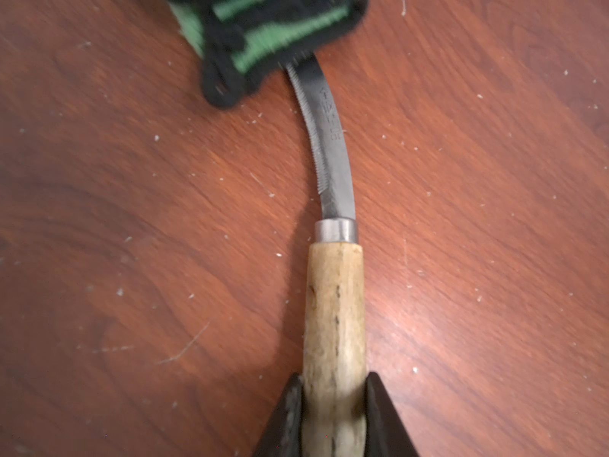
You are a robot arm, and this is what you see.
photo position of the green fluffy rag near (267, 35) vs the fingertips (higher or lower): Higher.
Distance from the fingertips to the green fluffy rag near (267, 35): 12.5 centimetres.
